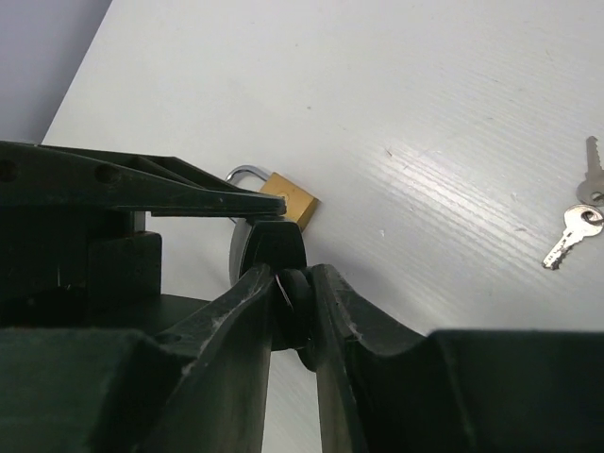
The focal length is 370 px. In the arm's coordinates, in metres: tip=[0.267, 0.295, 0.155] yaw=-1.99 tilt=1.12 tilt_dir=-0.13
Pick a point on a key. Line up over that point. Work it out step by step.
Key: pixel (590, 191)
Where the gripper would land: (293, 269)
Offset right in the picture ≈ 0.123 m
Offset up in the picture ≈ 0.051 m
Picture right, in the arm's axes = (cos(yaw), sin(yaw)) = (cos(-1.99), sin(-1.99)) = (-0.407, -0.913)
Picture up, in the arm's axes = (-sin(yaw), cos(yaw)) = (0.913, -0.407)
Move = offset right * picture right + offset up * picture up = 0.123 * (-0.407, -0.913) + 0.051 * (0.913, -0.407) = (-0.003, -0.133) m
New position = tip + move = (0.267, 0.295) + (-0.003, -0.133) = (0.264, 0.162) m
Distance to move = sqrt((-0.003)^2 + (-0.133)^2) = 0.133 m
Lined up before the move (within 0.02 m)? 0.133 >= 0.02, so no
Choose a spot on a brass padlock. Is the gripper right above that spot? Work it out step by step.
Brass padlock: pixel (300, 203)
Where the gripper would land: (293, 269)
Offset right in the picture ≈ -0.073 m
Offset up in the picture ≈ 0.063 m
Picture right, in the arm's axes = (cos(yaw), sin(yaw)) = (cos(-1.99), sin(-1.99)) = (-0.407, -0.913)
Picture up, in the arm's axes = (-sin(yaw), cos(yaw)) = (0.913, -0.407)
Move = offset right * picture right + offset up * picture up = -0.073 * (-0.407, -0.913) + 0.063 * (0.913, -0.407) = (0.087, 0.041) m
New position = tip + move = (0.267, 0.295) + (0.087, 0.041) = (0.354, 0.336) m
Distance to move = sqrt(0.087^2 + 0.041^2) = 0.096 m
Lined up (within 0.02 m)? 0.096 >= 0.02, so no
